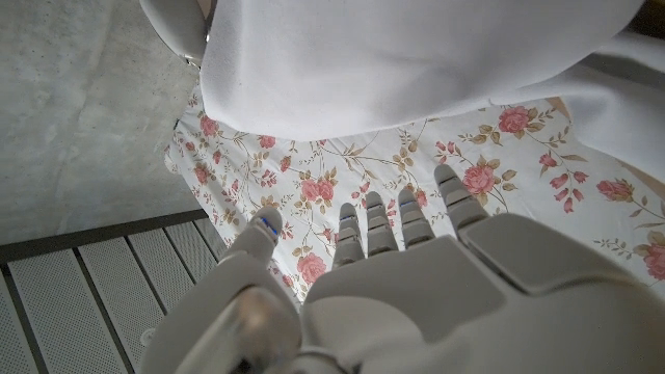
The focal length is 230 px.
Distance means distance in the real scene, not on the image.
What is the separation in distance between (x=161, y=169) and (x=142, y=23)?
674mm

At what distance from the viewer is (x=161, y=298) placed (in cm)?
120.6

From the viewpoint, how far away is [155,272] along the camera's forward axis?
4.146ft

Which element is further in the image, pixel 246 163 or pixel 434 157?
pixel 246 163

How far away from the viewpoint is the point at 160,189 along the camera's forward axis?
4.311 ft

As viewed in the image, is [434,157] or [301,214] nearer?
[434,157]

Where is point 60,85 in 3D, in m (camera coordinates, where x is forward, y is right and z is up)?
(0.710, -0.819, 0.303)

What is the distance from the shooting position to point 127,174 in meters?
1.094

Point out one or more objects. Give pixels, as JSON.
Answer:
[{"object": "cloth", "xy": [416, 52]}]

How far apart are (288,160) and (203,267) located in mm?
1165

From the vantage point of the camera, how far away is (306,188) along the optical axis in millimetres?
652

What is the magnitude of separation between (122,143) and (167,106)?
0.237 metres

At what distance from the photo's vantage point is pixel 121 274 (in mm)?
1157

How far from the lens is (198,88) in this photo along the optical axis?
84.1cm

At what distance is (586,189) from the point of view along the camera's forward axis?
0.406 metres

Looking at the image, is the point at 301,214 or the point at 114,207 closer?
the point at 301,214

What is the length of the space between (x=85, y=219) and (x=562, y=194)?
5.738ft

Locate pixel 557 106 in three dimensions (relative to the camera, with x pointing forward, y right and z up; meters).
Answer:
(0.415, 0.413, 0.143)
